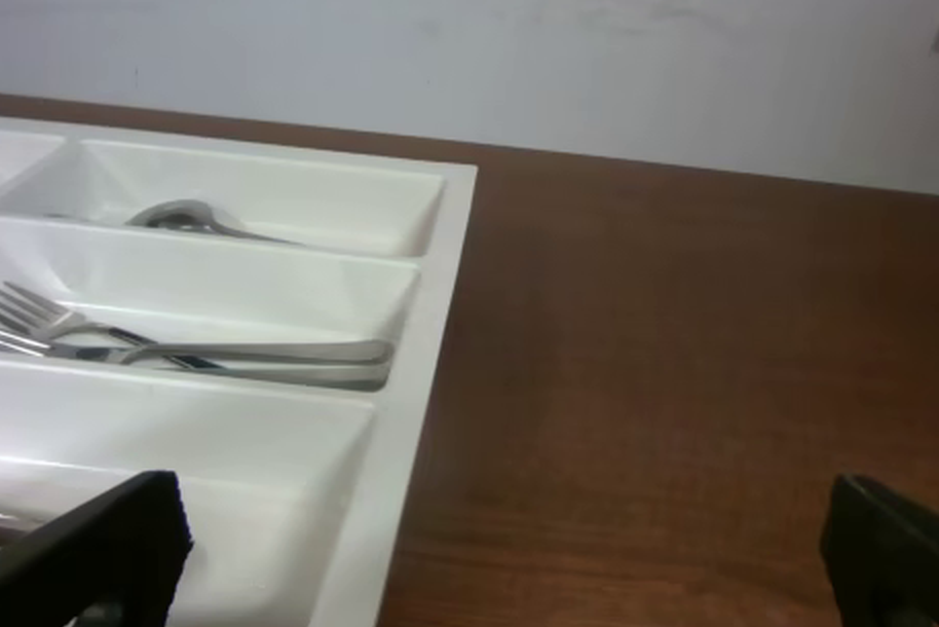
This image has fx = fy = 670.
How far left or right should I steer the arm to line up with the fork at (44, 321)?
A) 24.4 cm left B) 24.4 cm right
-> A
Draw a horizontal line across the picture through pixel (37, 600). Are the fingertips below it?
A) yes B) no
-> B
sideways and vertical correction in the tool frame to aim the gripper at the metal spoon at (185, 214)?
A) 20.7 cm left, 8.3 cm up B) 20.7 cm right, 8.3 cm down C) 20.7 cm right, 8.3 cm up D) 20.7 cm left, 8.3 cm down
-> D
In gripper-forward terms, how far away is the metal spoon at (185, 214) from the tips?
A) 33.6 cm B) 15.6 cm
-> A
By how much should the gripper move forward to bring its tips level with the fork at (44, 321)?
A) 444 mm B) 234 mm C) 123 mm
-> B
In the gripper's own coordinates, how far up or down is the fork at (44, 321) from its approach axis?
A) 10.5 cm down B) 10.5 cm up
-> A
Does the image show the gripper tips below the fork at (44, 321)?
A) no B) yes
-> B
